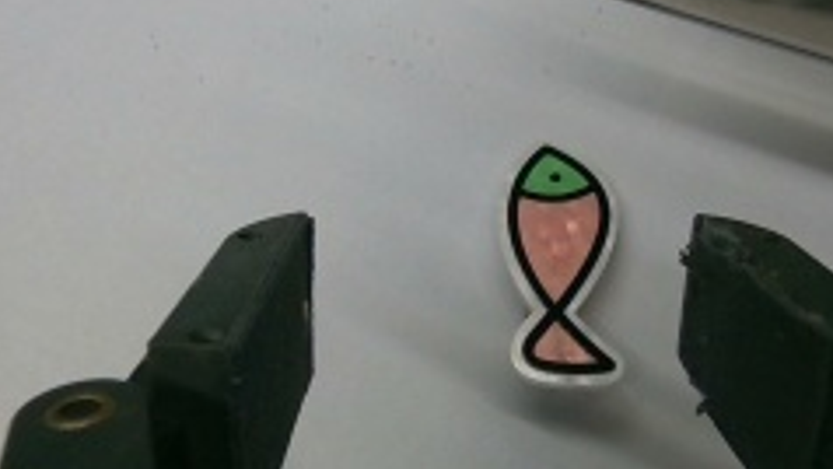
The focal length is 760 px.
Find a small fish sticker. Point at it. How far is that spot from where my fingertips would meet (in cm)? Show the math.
Where the fingertips would meet: at (492, 267), depth ≈ 11.2 cm
Small fish sticker: at (561, 208), depth ≈ 15.9 cm
Forward = object depth − fingertip depth = 15.9 − 11.2 = 4.7 cm
Right of the fingertips ≈ 1.8 cm
Down from the fingertips ≈ -1.0 cm
Distance = √(forward² + right² + down²) = √(4.7² + 1.8² + (-1.0)²) = 5.1 cm
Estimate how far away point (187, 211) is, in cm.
17.8
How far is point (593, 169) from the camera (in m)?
0.16
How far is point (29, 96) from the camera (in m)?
0.20
